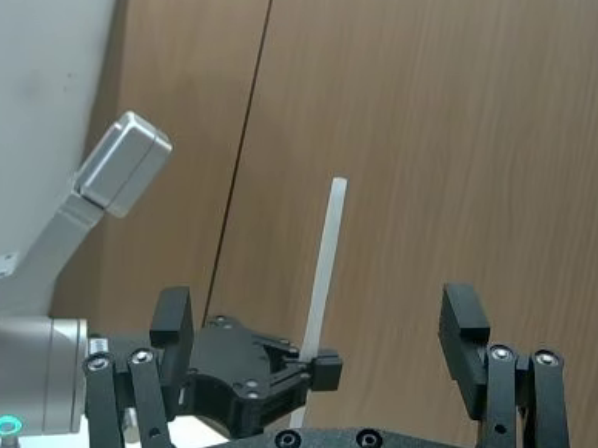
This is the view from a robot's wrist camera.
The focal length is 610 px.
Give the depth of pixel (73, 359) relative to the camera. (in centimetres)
30.3cm.
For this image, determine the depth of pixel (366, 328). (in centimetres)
59.7cm.
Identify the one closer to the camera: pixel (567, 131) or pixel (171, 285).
Pixel (567, 131).
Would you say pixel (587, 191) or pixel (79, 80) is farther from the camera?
Pixel (79, 80).
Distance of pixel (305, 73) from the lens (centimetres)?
66.3cm.
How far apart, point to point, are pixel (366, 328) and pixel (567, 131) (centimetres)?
25.6cm.
